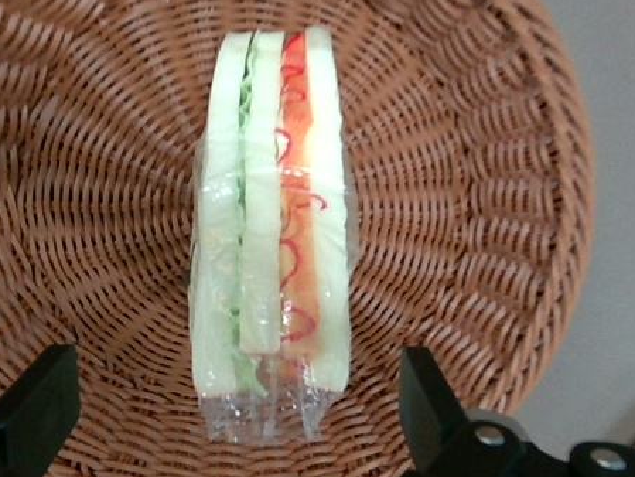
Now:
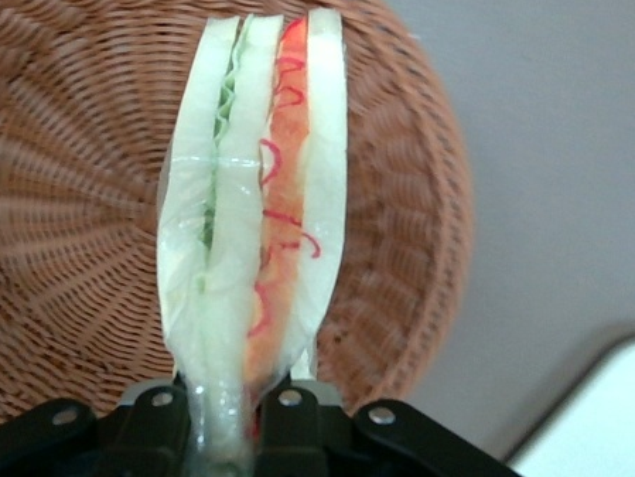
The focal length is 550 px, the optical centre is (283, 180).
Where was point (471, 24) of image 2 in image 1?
[575, 34]
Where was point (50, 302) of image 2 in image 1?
[81, 298]
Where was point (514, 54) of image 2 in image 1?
[614, 70]
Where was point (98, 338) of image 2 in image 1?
[131, 346]
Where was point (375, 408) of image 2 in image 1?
on the gripper
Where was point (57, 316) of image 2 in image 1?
[86, 315]
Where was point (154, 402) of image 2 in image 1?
on the gripper
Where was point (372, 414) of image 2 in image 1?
on the gripper
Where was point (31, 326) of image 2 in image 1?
[54, 325]
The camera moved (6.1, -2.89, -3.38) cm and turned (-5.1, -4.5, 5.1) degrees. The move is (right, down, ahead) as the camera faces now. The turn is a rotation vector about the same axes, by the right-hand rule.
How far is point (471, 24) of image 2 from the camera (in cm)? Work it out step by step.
In image 1: (575, 34)
Lens distortion: small
Corrected for the turn = (575, 34) rotated by (5.1, 4.5, -5.1) degrees = (625, -58)
Disparity in x = 625 - 471 = 154 px
Pixels from centre = 625 - 283 = 342 px
Depth = (focal length · move right - pixels from centre · move ahead) / disparity = (550 · 6.1 - 342 · (-3.38)) / 154 = (3355 - (-1155.96)) / 154 = 4510.96 / 154 = 29.3 cm
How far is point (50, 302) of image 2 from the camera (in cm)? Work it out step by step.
In image 1: (81, 298)
Lens distortion: small
Corrected for the turn = (81, 298) rotated by (5.1, 4.5, -5.1) degrees = (140, 260)
Disparity in x = 140 - 50 = 90 px
Pixels from centre = 140 - 283 = -143 px
Depth = (focal length · move right - pixels from centre · move ahead) / disparity = (550 · 6.1 - (-143) · (-3.38)) / 90 = (3355 - 483.34) / 90 = 2871.66 / 90 = 31.9 cm
